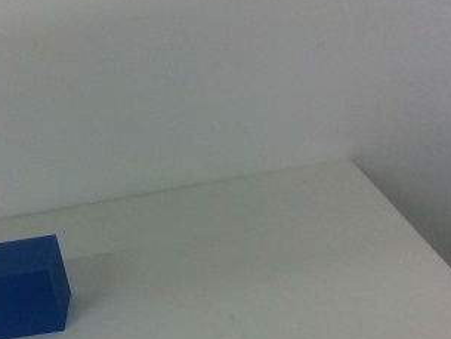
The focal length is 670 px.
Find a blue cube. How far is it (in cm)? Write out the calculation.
Location: (22, 286)
Edge pixels: (15, 242), (29, 335)
Span in pixels = sqrt((29 - 15)^2 + (335 - 242)^2) = 94 px
True span ≈ 6.6 cm
Depth = focal length * true span / span in pixels = 670 * 6.6 / 94 = 47.0 cm
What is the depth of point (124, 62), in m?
0.612
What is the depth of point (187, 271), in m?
0.517
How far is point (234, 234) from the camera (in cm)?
56.1
